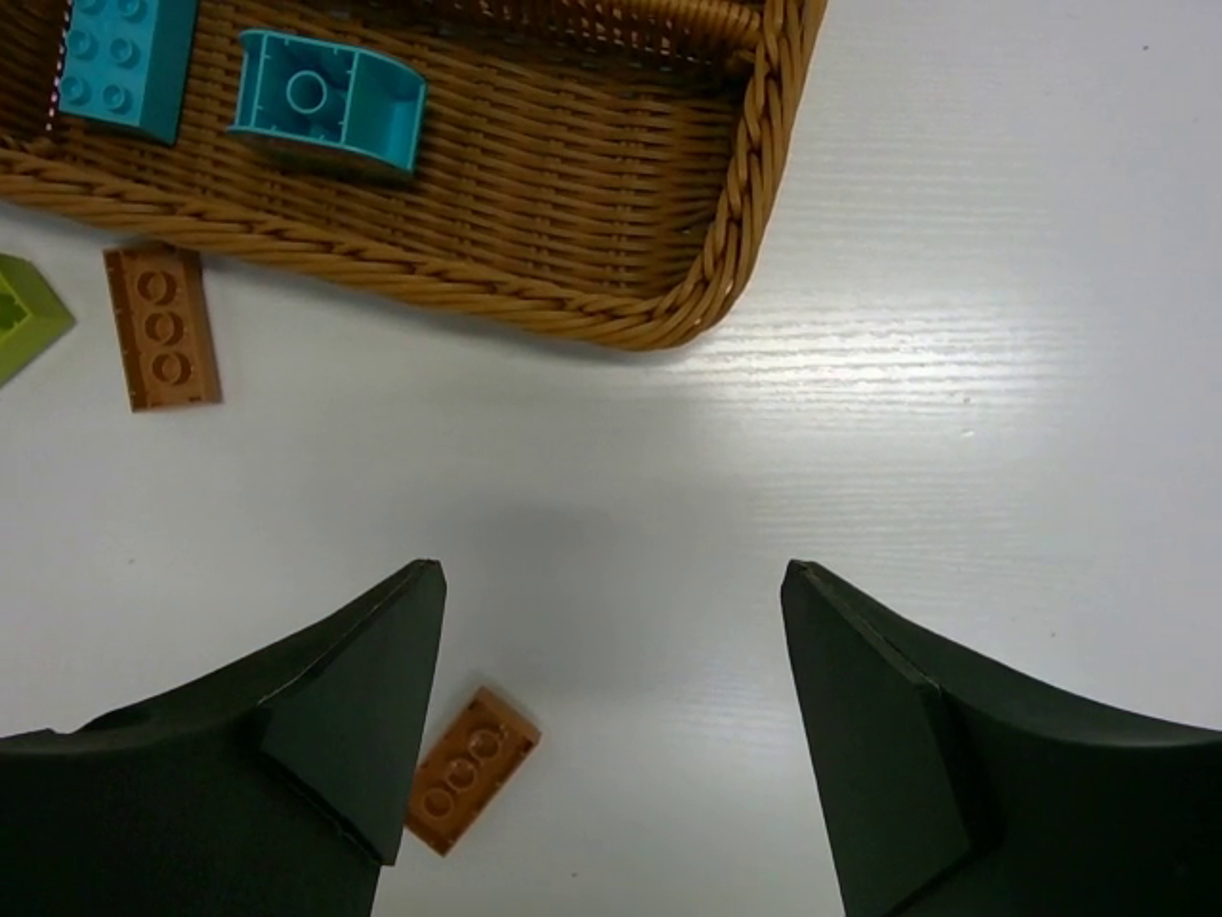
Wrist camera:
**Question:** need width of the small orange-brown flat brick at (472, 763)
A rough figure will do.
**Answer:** 3 centimeters

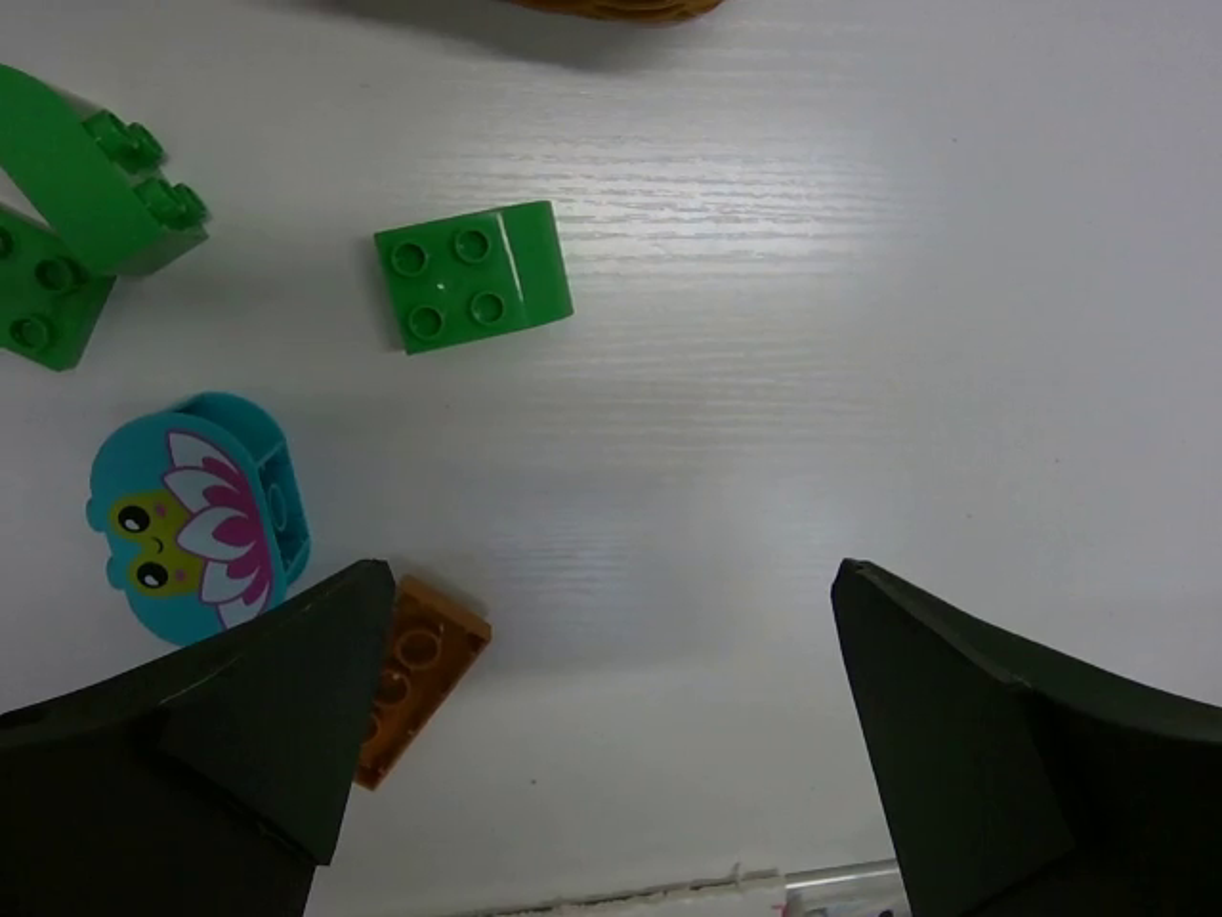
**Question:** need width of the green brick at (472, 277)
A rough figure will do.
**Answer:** 3 centimeters

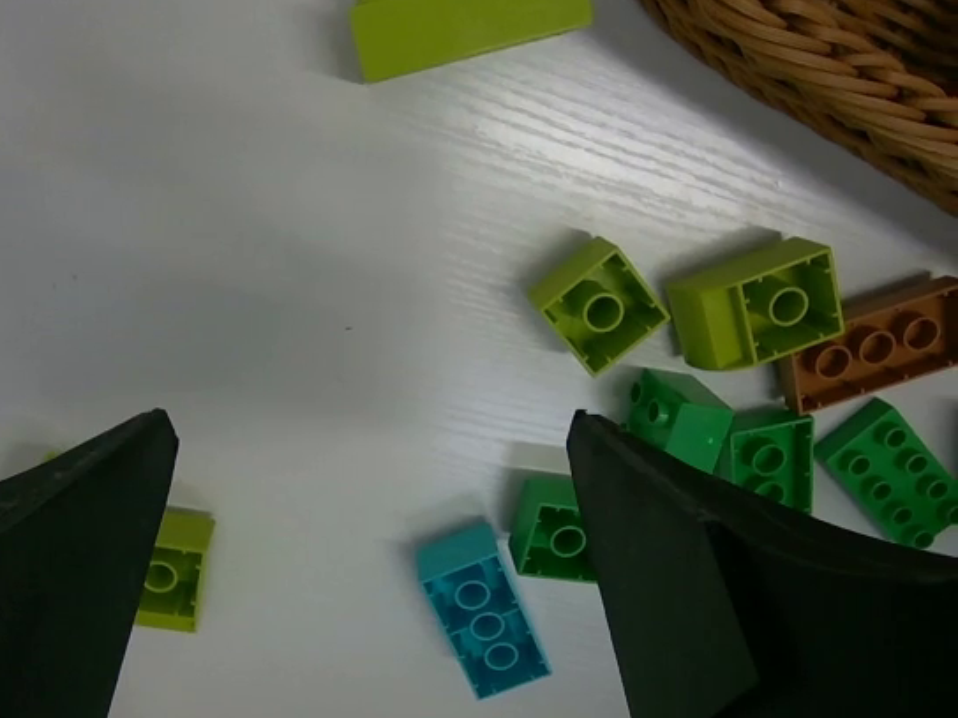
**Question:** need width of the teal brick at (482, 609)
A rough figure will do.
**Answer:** 3 centimeters

